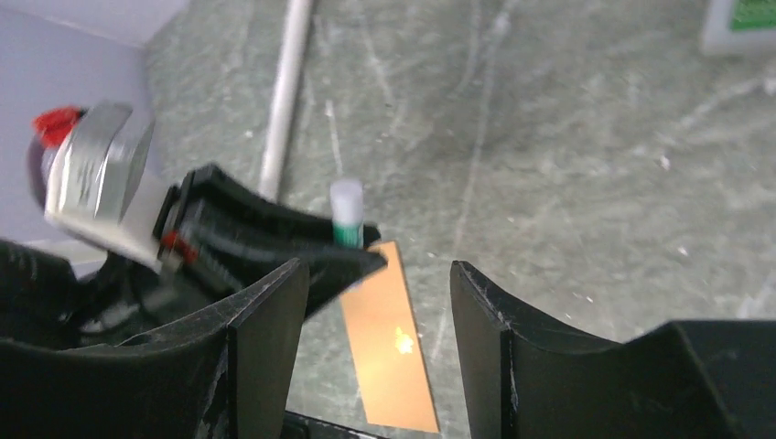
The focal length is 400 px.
(1) Robot, how far are your fingertips from the glue stick seen at 346,191?
1) 2.5 inches 2) 3.8 inches 3) 1.6 inches 4) 6.0 inches
Solution: 2) 3.8 inches
(2) Determine whether the green label seen at 349,235 is within 8 inches of the end-effector fingertips.
1) Yes 2) No
Solution: 1) Yes
